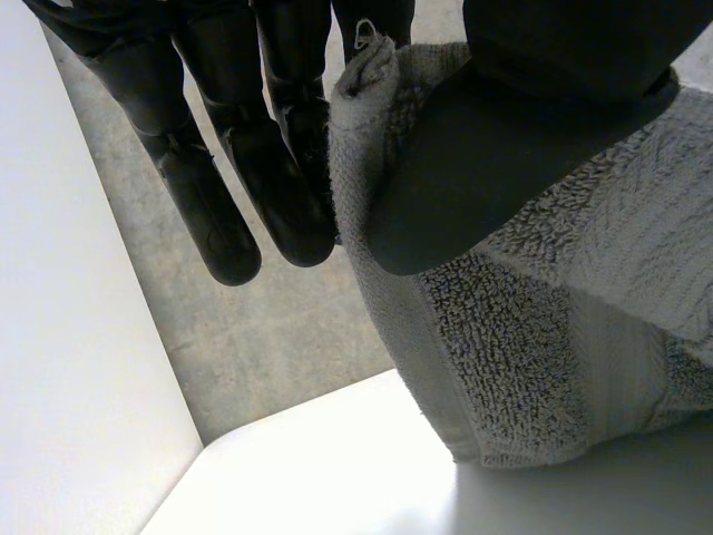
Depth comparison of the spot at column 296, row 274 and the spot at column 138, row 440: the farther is the spot at column 296, row 274.
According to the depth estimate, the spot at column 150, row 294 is 60.1 cm from the camera.
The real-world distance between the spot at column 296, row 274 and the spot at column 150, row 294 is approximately 20.3 cm.
